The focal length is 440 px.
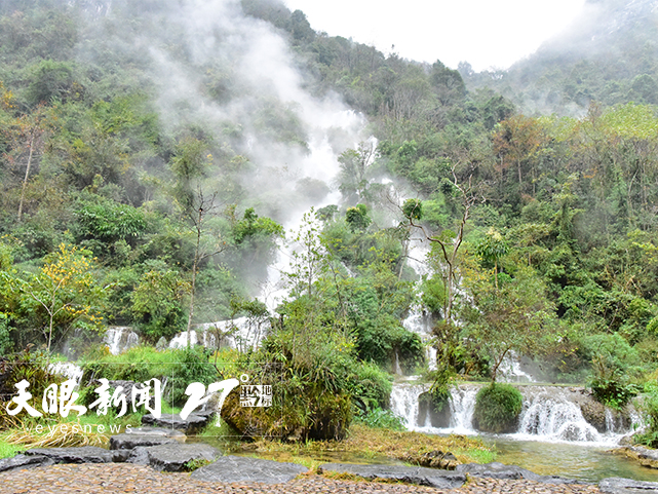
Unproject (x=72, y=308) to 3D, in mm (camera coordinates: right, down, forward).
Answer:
(-6220, 1493, 10672)

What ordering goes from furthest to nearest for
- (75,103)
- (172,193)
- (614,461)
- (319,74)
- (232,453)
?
(319,74) > (75,103) > (172,193) > (614,461) > (232,453)

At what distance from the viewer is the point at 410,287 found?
17011 mm

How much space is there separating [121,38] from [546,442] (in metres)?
50.8

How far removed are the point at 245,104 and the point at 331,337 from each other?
40.2 meters

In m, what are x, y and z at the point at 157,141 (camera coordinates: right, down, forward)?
(-12.58, -7.76, 32.30)

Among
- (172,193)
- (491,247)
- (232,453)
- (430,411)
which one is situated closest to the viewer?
(232,453)

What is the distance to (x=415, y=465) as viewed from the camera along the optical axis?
6.11 m

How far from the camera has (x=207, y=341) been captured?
54.1 ft

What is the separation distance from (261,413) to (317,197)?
1118 inches

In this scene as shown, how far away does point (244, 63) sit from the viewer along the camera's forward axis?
5111cm

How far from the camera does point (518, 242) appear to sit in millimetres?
22706

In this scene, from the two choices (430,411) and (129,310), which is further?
(129,310)

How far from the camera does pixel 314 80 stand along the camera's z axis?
5153cm

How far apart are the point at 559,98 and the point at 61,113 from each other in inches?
1964

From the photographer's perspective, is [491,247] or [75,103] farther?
[75,103]

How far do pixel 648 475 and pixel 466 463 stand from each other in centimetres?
284

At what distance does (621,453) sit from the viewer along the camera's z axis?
8.37 meters

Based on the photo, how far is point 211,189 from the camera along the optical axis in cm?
2779

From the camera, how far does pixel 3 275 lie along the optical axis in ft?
34.3

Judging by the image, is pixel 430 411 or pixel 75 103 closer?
pixel 430 411

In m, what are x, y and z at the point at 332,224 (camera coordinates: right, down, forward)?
(0.18, -1.32, 25.78)

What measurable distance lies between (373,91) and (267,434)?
45.9 metres
